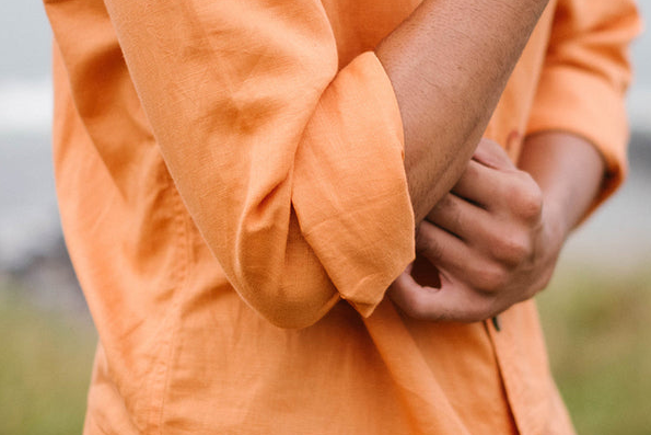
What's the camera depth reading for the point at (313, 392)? 112.9 centimeters
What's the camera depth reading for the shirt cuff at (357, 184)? 98.6 centimeters
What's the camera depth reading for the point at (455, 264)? 113.2 centimeters
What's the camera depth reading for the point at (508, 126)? 128.8 centimeters
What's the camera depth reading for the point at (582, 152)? 139.9 centimeters
